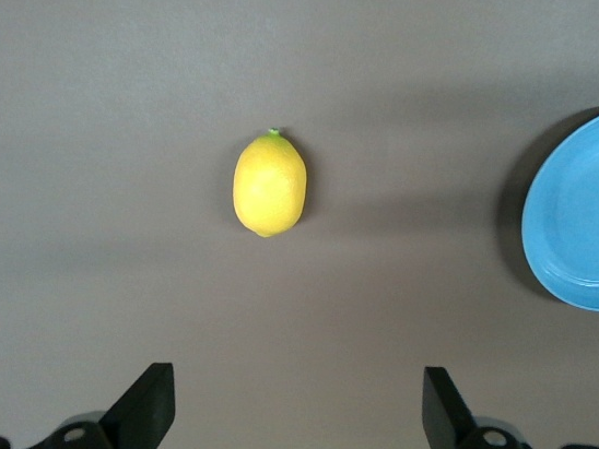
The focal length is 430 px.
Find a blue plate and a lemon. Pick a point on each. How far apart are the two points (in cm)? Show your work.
Blue plate: at (598, 207), depth ~ 39.5 cm
Lemon: at (270, 170), depth ~ 33.9 cm
Difference across the image ~ 30.2 cm
Depth difference = 39.5 - 33.9 = 5.6 cm
Distance = sqrt(difference across the image**2 + depth difference**2) = sqrt(30.2**2 + 5.6**2) = 30.7 cm
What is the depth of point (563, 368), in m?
0.46
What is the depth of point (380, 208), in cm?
40.6
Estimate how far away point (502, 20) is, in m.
0.35
